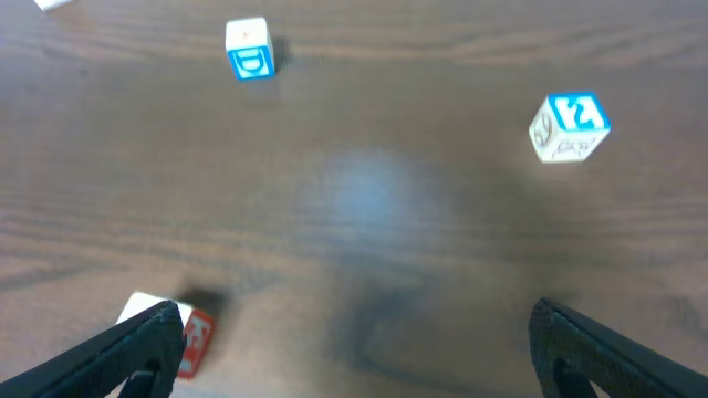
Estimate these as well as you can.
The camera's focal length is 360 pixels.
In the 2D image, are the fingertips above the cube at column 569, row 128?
no
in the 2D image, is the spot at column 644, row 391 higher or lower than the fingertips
lower
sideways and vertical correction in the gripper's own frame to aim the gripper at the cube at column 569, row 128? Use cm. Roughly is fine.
right: 13 cm and up: 2 cm
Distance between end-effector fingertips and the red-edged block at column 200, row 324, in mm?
109 mm
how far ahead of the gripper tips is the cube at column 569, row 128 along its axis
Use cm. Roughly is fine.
13 cm
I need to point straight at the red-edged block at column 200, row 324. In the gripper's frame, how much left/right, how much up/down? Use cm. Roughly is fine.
left: 7 cm and down: 6 cm
